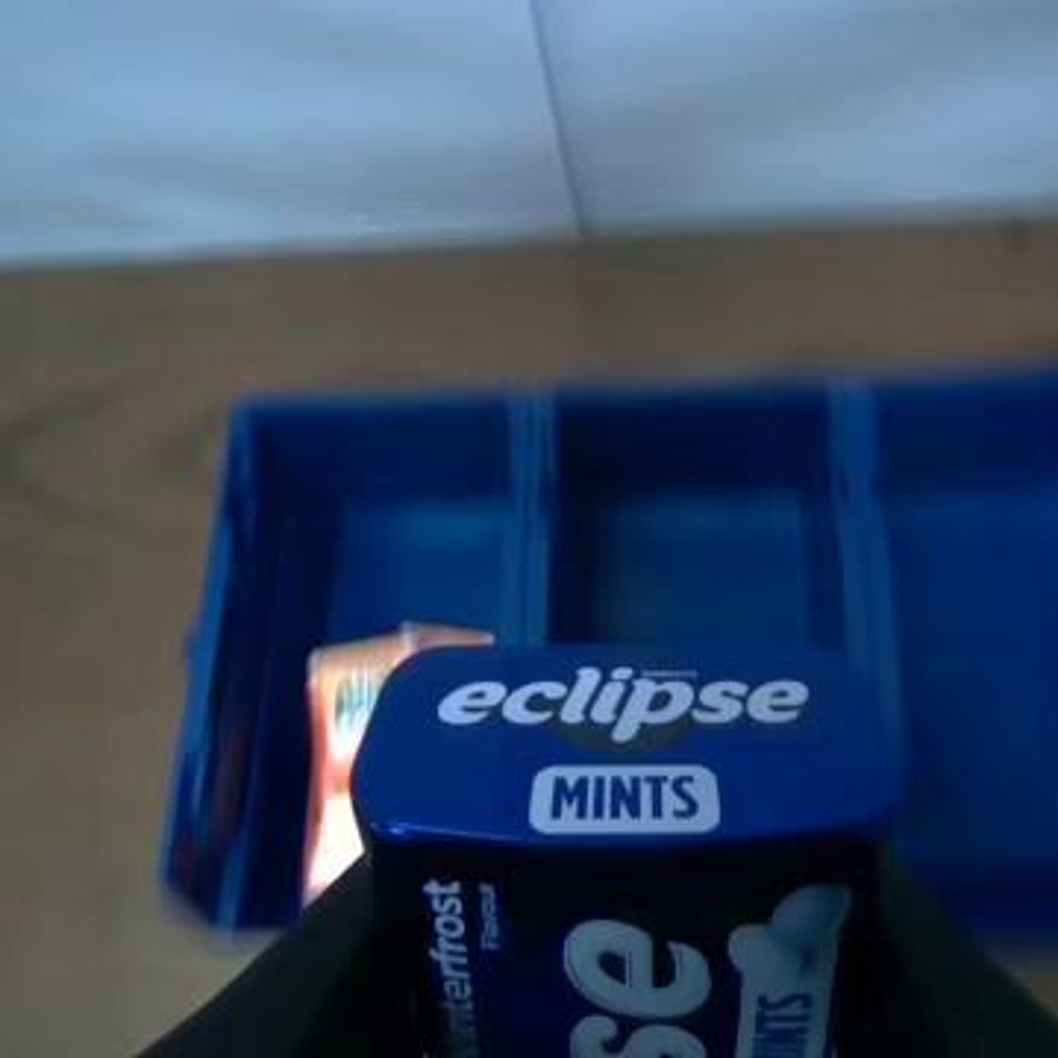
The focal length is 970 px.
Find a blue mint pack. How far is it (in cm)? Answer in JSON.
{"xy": [627, 797], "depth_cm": 6.4}
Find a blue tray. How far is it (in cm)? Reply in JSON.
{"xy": [944, 527], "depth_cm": 36.0}
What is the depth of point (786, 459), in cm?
34.0
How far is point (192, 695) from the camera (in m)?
0.274
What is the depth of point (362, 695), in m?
0.305
